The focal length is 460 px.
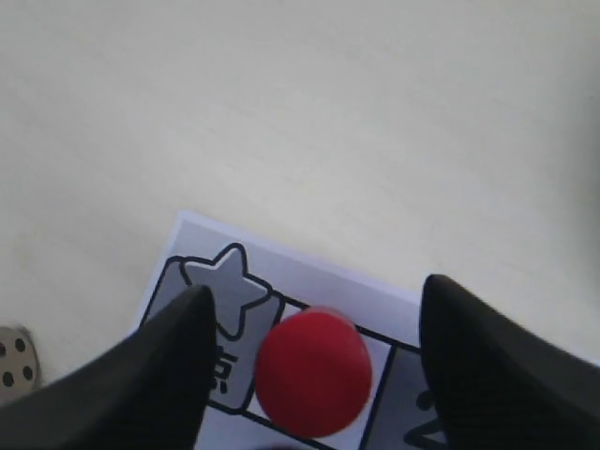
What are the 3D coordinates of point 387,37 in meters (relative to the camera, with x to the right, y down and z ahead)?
(0.039, -0.075, 0.206)

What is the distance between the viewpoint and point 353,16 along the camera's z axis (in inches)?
8.22

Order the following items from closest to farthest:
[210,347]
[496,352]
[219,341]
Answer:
[496,352], [210,347], [219,341]

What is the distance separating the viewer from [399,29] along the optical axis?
0.677 ft

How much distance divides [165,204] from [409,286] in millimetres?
107

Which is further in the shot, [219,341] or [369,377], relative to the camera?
[219,341]

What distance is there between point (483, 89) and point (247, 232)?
4.63 inches

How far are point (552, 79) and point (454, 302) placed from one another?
0.145m

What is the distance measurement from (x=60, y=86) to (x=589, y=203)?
0.231 m

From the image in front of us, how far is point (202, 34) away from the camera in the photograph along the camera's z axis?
211 millimetres

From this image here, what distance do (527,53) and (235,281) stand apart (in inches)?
6.22

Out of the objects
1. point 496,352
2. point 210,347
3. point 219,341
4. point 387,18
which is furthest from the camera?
point 387,18

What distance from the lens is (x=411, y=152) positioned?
0.642 ft

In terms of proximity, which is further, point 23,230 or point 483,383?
point 23,230

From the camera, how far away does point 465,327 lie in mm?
90

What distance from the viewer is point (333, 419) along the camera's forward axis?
128 millimetres

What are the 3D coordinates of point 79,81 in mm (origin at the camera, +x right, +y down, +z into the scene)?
(-99, -57, 210)

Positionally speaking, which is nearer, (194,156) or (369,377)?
(369,377)

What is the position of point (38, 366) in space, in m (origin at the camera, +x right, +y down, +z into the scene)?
(-0.105, 0.065, 0.189)

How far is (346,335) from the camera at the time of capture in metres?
0.133

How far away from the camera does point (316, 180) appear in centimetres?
19.5

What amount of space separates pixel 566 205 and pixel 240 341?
142 millimetres

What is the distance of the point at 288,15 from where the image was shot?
21.1cm
